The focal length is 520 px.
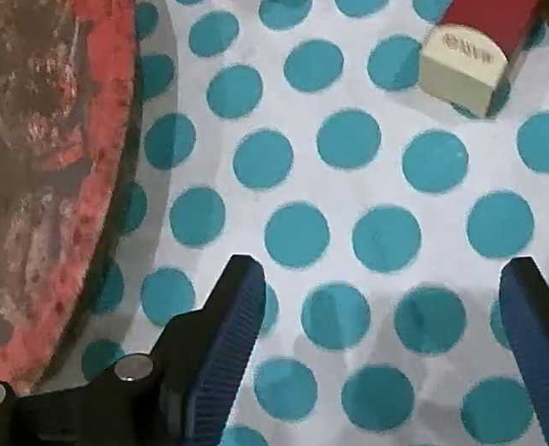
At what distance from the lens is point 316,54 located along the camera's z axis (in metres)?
0.202

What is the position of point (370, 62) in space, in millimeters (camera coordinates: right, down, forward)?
(37, -63, 195)

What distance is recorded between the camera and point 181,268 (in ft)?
0.661

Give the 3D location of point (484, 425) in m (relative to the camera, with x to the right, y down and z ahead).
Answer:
(0.067, 0.072, 0.159)

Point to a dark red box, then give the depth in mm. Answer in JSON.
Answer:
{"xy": [488, 24], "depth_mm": 155}

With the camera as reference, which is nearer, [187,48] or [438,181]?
[438,181]

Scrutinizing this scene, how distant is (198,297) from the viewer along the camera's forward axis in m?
0.197

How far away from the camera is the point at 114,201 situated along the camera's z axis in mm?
184

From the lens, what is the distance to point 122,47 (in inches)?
7.24

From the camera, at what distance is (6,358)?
0.217 m

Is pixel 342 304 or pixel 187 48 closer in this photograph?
pixel 342 304

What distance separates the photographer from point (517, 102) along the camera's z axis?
175mm

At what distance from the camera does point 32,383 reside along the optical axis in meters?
0.170

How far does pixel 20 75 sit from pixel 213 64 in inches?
4.59

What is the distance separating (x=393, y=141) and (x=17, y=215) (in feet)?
0.578

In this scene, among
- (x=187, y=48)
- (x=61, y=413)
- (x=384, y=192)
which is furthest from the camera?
(x=187, y=48)

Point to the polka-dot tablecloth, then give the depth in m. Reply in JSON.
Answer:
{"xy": [389, 184], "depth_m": 0.184}

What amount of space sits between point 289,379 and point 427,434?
5.1 centimetres

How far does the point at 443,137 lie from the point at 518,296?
9.5cm
